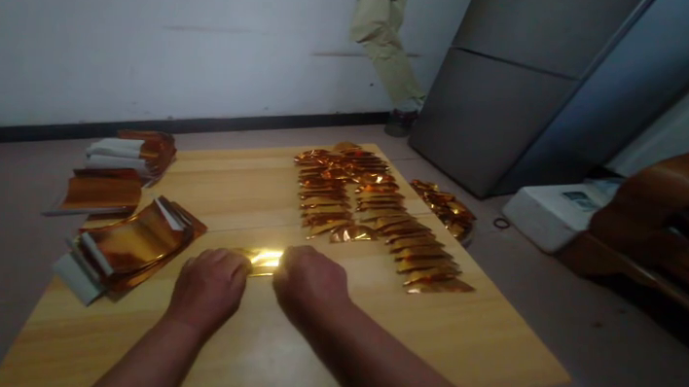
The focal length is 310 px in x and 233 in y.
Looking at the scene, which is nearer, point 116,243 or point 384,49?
point 116,243

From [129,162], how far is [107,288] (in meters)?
0.274

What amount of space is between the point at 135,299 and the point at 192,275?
8.5cm

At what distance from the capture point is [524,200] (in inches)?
50.64

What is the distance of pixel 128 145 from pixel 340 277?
1.537 ft

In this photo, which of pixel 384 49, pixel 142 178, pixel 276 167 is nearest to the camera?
pixel 142 178

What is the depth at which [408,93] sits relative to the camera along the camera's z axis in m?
1.850

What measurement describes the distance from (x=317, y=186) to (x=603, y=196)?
1.217 metres

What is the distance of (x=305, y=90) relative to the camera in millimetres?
1620

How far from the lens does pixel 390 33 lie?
1.425 meters

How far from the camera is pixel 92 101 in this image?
124.5 cm

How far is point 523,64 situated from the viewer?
110.3cm

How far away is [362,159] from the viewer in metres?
0.697

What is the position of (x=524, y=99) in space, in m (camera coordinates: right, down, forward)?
(0.657, -0.460, 1.155)

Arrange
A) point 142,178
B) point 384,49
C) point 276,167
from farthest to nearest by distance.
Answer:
1. point 384,49
2. point 276,167
3. point 142,178

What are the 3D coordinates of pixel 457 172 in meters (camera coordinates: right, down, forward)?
(0.536, -0.141, 1.571)

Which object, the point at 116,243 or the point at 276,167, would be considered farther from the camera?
the point at 276,167

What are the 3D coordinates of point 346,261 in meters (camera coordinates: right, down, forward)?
(0.000, 0.131, 0.499)

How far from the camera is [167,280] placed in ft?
1.391

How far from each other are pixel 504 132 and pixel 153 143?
4.115ft

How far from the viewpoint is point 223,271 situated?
0.394 meters

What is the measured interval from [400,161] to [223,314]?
1.375 m
